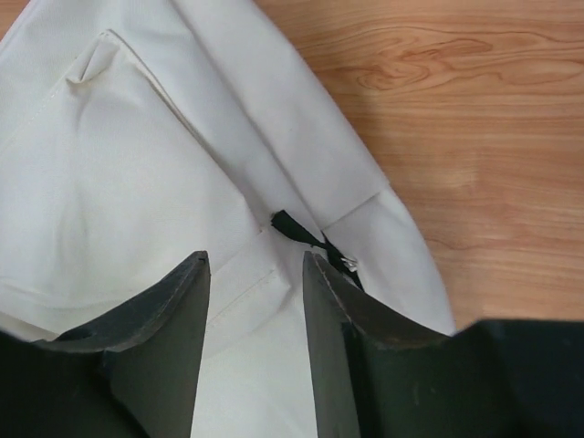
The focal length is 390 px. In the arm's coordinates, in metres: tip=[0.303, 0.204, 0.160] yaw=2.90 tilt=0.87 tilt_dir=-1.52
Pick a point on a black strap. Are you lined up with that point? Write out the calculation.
Black strap: pixel (286, 225)
Spot straight below the gripper: (287, 242)
Error right in the picture ≈ -0.001 m
Error up in the picture ≈ 0.009 m
Picture right, in the arm's axes = (cos(yaw), sin(yaw)) = (cos(2.90), sin(2.90)) = (-0.971, 0.239)
Picture up, in the arm's axes = (-sin(yaw), cos(yaw)) = (-0.239, -0.971)
Move = error right × picture right + error up × picture up = -0.001 × (-0.971, 0.239) + 0.009 × (-0.239, -0.971) = (-0.001, -0.009) m
Goal = tip + move = (0.303, 0.204) + (-0.001, -0.009) = (0.302, 0.195) m
Distance to move = √((-0.001)² + (-0.009)²) = 0.009 m
Lined up (within 0.02 m)? 0.009 < 0.02, so yes
